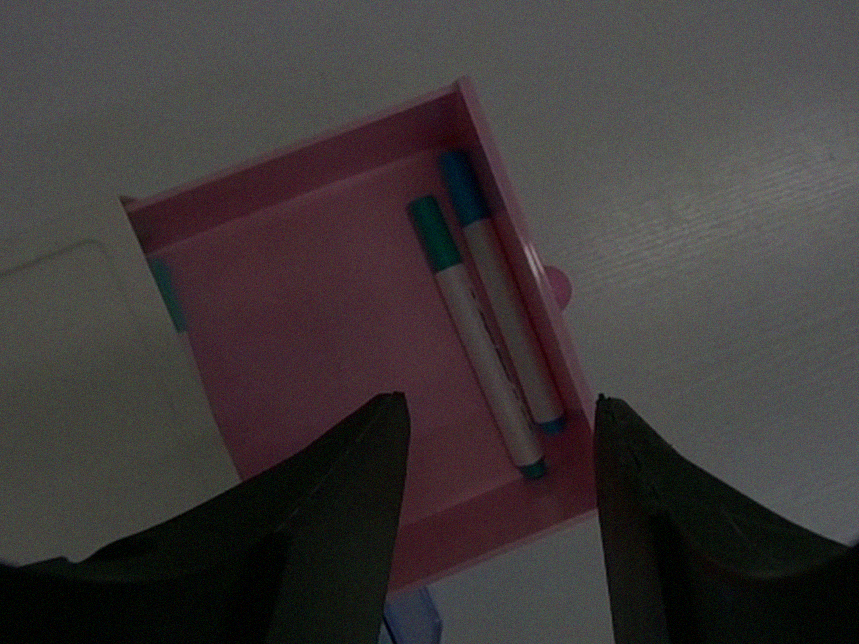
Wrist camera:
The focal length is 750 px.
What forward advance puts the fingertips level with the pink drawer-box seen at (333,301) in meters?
0.119
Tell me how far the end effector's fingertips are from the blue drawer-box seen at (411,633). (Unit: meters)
0.228
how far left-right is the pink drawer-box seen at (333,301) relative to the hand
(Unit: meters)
0.071 left
